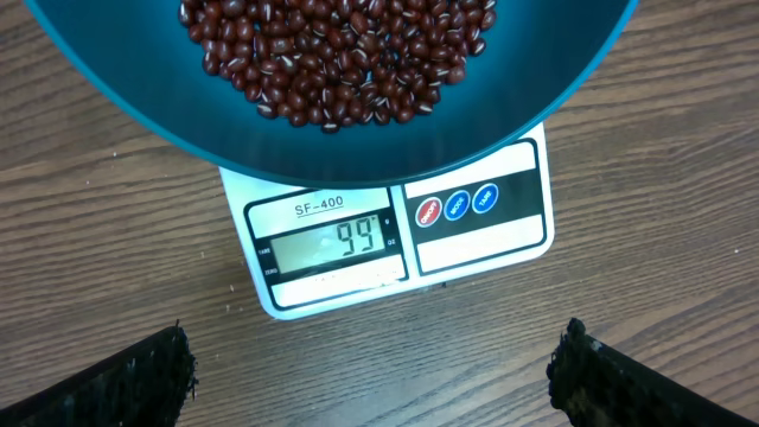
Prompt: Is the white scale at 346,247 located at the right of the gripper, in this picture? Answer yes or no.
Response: no

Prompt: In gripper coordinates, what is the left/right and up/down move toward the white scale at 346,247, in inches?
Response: left: 0.6 inches and down: 1.0 inches

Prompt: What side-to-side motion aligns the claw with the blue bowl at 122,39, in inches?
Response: left: 2.9 inches

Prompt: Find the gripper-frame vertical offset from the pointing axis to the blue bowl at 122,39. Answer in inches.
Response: up: 2.7 inches

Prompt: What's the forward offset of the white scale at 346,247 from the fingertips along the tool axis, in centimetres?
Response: roughly 9.0 centimetres

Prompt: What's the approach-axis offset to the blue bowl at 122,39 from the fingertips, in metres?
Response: roughly 0.052 metres

